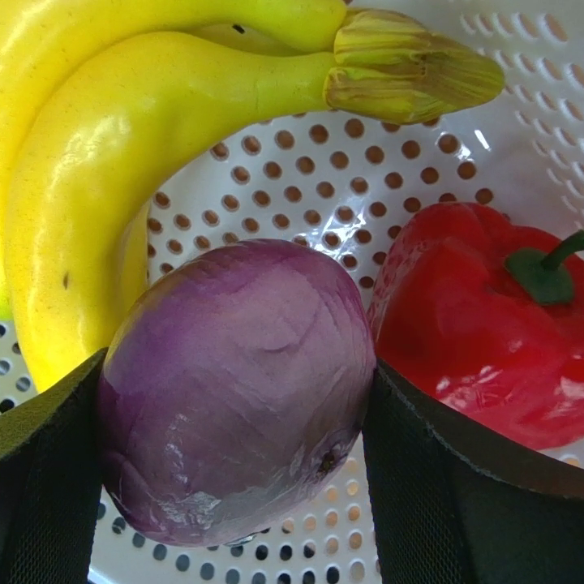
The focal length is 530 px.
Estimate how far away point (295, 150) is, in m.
0.19
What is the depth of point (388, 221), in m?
0.20
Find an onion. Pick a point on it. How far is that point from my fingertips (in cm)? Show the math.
Where the fingertips would meet: pixel (239, 364), depth ≈ 14.9 cm
Onion: pixel (239, 389), depth ≈ 10.5 cm
Ahead = object depth - fingertip depth = 10.5 - 14.9 = -4.4 cm
Right of the fingertips ≈ 0.0 cm
Down from the fingertips ≈ -0.1 cm
Straight-line distance = sqrt(ahead^2 + right^2 + down^2) = sqrt((-4.4)^2 + 0.0^2 + (-0.1)^2) = 4.4 cm
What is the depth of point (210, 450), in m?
0.10
